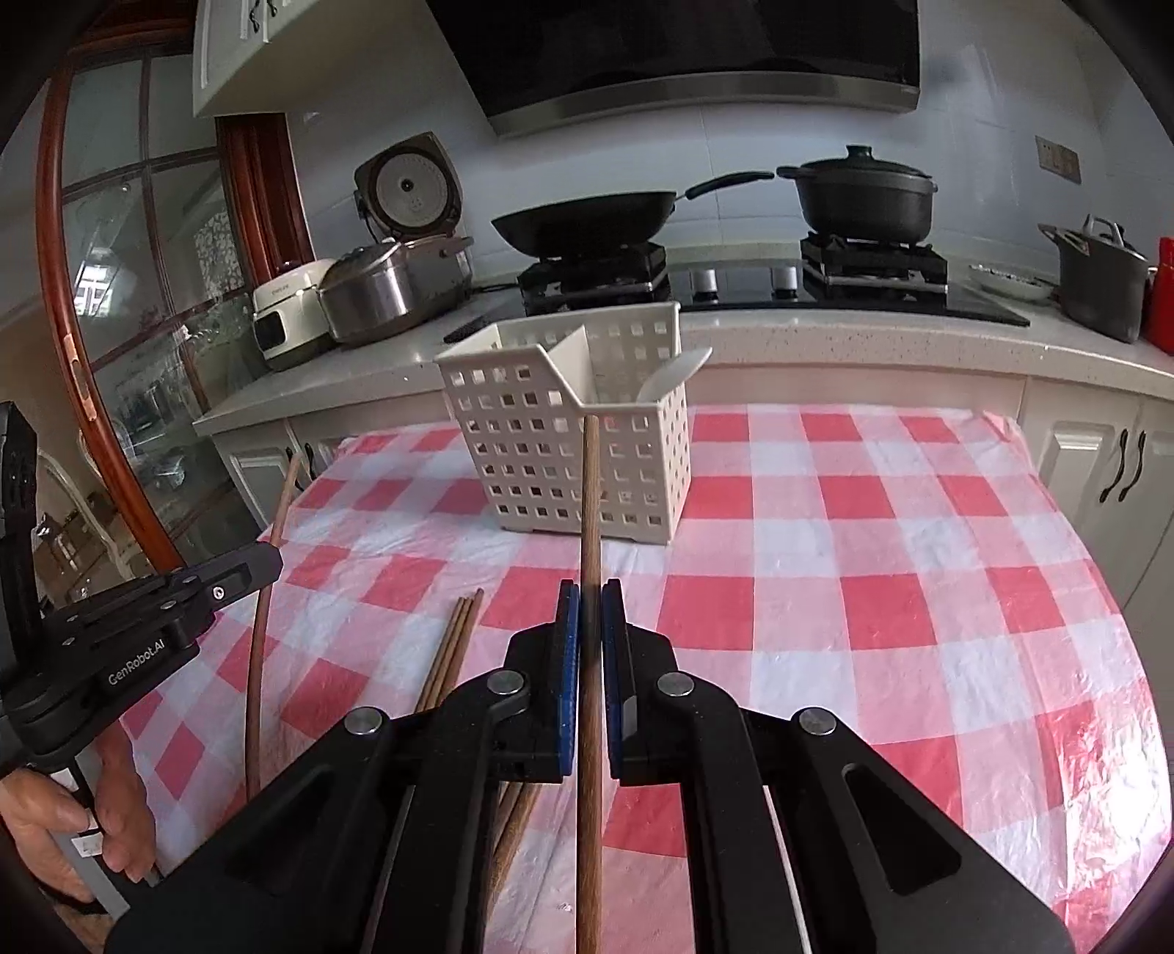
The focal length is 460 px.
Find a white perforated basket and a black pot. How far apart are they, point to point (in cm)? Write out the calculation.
White perforated basket: at (523, 382), depth ≈ 26.7 cm
Black pot: at (858, 197), depth ≈ 44.2 cm
Gap in the image plane ≈ 52.2 cm
Depth gap = 44.2 - 26.7 = 17.5 cm
Distance = √(gap in the image plane² + depth gap²) = √(52.2² + 17.5²) = 55.1 cm
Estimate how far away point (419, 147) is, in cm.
73.3
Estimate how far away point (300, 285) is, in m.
0.80
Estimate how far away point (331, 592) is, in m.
0.33
